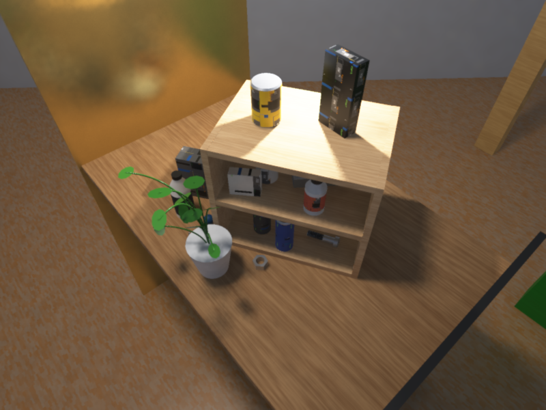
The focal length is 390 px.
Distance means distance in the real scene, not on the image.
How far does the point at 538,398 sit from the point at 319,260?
1442 mm

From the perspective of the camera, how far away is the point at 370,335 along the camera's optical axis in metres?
1.001

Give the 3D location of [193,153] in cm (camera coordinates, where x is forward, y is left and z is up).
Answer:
(121.9, 24.7, 16.0)

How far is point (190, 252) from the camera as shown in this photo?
1.034 meters

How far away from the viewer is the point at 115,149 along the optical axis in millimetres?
1472

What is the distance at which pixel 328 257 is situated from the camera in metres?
1.137

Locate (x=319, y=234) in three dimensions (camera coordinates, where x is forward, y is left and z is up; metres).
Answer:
(1.164, -0.136, -0.088)

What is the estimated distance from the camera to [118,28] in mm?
1227

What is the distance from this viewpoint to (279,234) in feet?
3.568

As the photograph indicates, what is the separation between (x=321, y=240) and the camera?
3.861 ft

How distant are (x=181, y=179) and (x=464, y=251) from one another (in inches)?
34.09

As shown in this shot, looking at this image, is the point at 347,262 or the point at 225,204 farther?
the point at 347,262

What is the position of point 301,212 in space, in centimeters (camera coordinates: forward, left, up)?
(102.1, -7.4, -1.9)

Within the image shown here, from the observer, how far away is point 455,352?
1.918m

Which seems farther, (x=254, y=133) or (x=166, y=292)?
(x=166, y=292)

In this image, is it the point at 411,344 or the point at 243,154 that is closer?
the point at 243,154

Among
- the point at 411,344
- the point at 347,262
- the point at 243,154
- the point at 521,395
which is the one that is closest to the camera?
the point at 243,154

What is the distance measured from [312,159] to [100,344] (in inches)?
63.83

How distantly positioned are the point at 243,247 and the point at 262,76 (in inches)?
19.63

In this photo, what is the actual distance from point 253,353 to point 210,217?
0.435 metres

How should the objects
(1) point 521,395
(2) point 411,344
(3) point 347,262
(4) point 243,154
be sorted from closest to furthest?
(4) point 243,154
(2) point 411,344
(3) point 347,262
(1) point 521,395

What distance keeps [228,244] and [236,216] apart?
198mm

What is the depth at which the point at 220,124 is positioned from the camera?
984 millimetres
